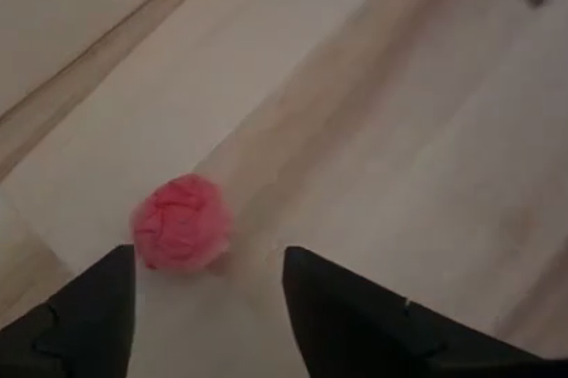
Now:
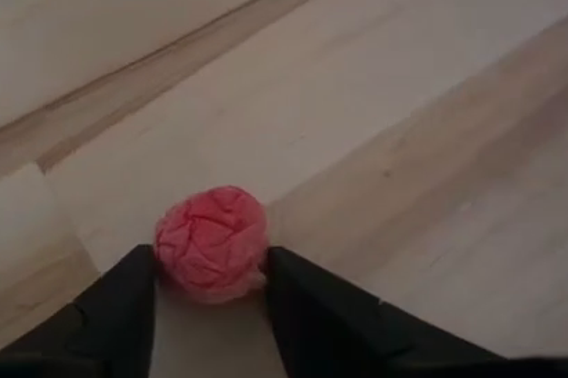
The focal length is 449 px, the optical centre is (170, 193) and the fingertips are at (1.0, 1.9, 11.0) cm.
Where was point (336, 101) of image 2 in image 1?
[225, 78]
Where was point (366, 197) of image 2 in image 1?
[263, 151]
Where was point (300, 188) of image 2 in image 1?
[211, 154]
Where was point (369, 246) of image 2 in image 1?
[270, 192]
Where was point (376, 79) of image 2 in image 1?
[254, 53]
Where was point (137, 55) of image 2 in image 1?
[53, 71]
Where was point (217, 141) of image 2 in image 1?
[138, 131]
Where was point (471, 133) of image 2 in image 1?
[335, 81]
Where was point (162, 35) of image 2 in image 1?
[72, 49]
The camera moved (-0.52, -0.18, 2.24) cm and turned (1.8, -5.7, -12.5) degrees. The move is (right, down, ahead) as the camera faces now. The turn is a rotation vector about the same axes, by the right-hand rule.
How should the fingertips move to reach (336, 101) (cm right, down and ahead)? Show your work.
Match in image 1: (225, 78)
Lens distortion: small
Corrected for the turn = (225, 78) rotated by (-1.8, 5.7, 12.5) degrees = (293, 110)
Disparity in x = 293 − 336 = -43 px
Pixels from centre = 293 − 170 = 123 px
Depth = (focal length × move right − pixels from centre × move ahead) / disparity = (449 × (-0.52) − 123 × 2.24) / (-43) = (-233.48 − 275.52) / (-43) = -509 / (-43) = 11.8 cm
Right of the camera = (x − centre x) × depth / focal length = (336 − 170) × 11.8 / 449 = 4.4 cm
Down from the camera = (y − centre y) × depth / focal length = (101 − 193) × 11.8 / 449 = -2.4 cm
From the fingertips = (right, down, depth) − fingertips = (4.4, -2.4, 11.8) − (1.0, 1.9, 11.0) = (3.4, -4.3, 0.8) cm
Between the fingers? no
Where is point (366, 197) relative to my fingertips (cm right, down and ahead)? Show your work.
Match in image 1: (263, 151)
Lens distortion: small
Corrected for the turn = (263, 151) rotated by (-1.8, 5.7, 12.5) degrees = (316, 191)
Disparity in x = 316 − 366 = -50 px
Pixels from centre = 316 − 170 = 146 px
Depth = (focal length × move right − pixels from centre × move ahead) / disparity = (449 × (-0.52) − 146 × 2.24) / (-50) = (-233.48 − 327.04) / (-50) = -560.52 / (-50) = 11.2 cm
Right of the camera = (x − centre x) × depth / focal length = (366 − 170) × 11.2 / 449 = 4.9 cm
Down from the camera = (y − centre y) × depth / focal length = (197 − 193) × 11.2 / 449 = 0.1 cm
From the fingertips = (right, down, depth) − fingertips = (4.9, 0.1, 11.2) − (1.0, 1.9, 11.0) = (3.9, -1.8, 0.2) cm
Between the fingers? maybe
